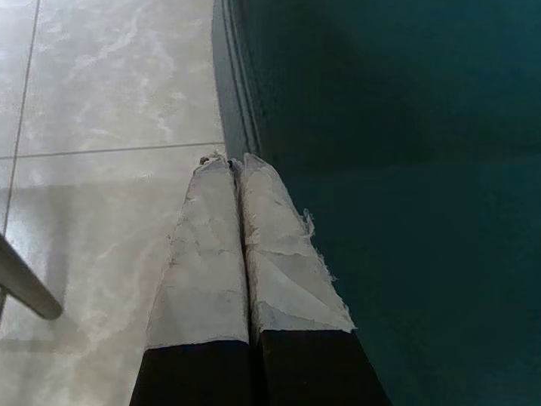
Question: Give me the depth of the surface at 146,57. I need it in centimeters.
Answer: 103.4 centimeters or so.

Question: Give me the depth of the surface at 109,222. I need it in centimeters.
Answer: 82.0 centimeters or so.

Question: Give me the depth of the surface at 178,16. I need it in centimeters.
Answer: 111.2 centimeters or so.

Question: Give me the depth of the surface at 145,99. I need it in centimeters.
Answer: 97.1 centimeters or so.

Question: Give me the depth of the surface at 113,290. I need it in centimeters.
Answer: 76.2 centimeters or so.

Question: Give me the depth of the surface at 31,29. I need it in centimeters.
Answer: 102.0 centimeters or so.

